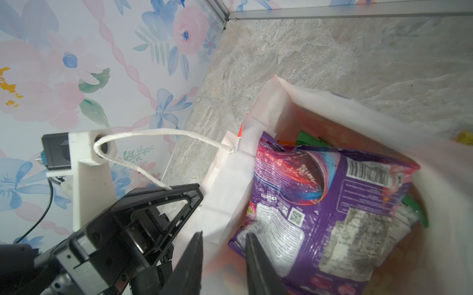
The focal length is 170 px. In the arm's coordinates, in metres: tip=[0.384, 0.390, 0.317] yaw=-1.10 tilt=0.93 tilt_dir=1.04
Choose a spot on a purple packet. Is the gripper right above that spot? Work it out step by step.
Purple packet: at (327, 195)
Going straight down, the gripper lands at: (274, 222)
Error right in the picture ≈ 0.050 m
Error up in the picture ≈ 0.024 m
Picture right, in the arm's axes = (cos(yaw), sin(yaw)) = (cos(-1.10), sin(-1.10)) = (0.454, -0.891)
Picture up, in the arm's axes = (-sin(yaw), cos(yaw)) = (0.891, 0.454)
Move = error right · picture right + error up · picture up = 0.050 · (0.454, -0.891) + 0.024 · (0.891, 0.454) = (0.044, -0.034) m
Target = tip + move = (0.384, 0.390) + (0.044, -0.034) = (0.428, 0.356) m
Length of the move = √(0.044² + (-0.034)²) = 0.056 m
Lined up (within 0.02 m)? 0.056 ≥ 0.02, so no
